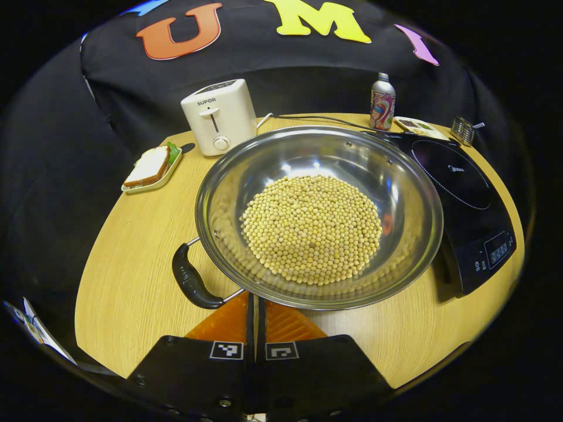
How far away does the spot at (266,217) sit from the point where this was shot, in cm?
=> About 21.2cm from the camera.
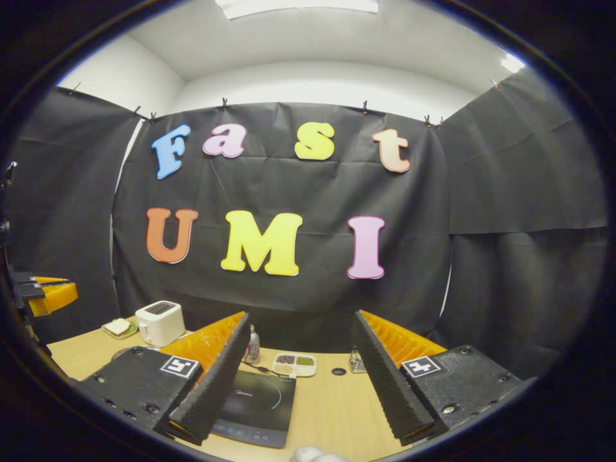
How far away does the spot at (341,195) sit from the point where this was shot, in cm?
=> About 94.2cm from the camera.
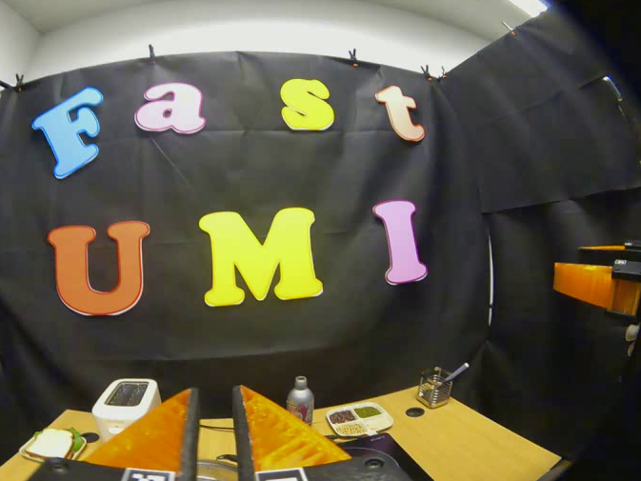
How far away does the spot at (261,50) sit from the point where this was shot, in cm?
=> About 100.9cm from the camera.
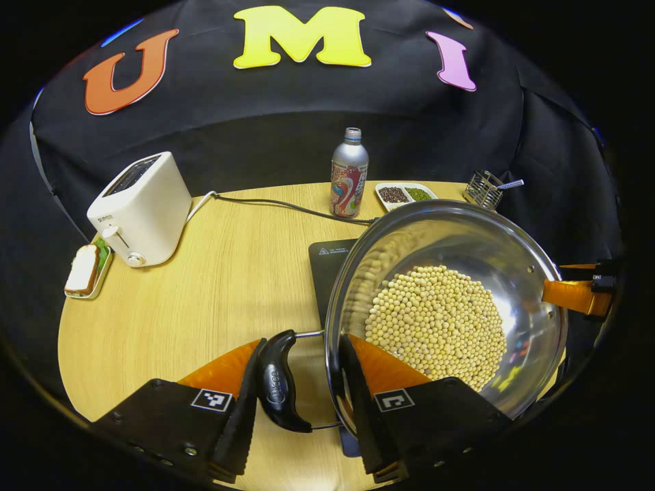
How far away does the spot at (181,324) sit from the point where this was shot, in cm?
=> About 23.6cm from the camera.
